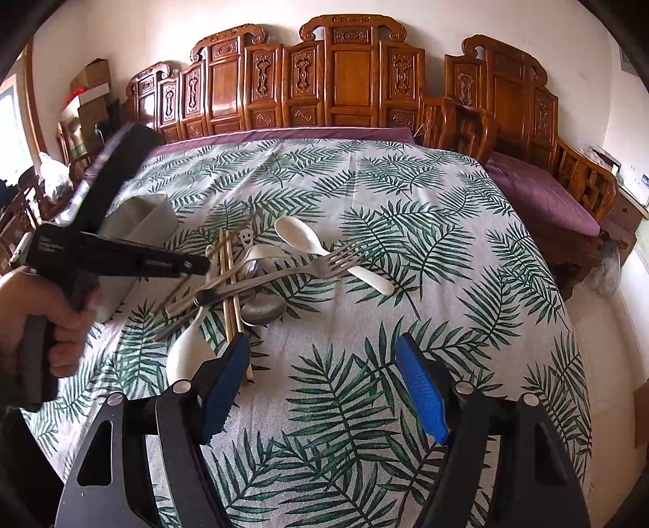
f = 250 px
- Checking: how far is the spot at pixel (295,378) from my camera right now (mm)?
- ~182 millimeters
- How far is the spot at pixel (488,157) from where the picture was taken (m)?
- ~0.557 meters
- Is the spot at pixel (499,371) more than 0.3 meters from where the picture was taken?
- no
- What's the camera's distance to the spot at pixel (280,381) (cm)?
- ~18.0 centimeters
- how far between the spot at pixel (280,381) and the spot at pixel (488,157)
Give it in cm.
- ~76.8 centimeters
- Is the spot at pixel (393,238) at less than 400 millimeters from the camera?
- yes
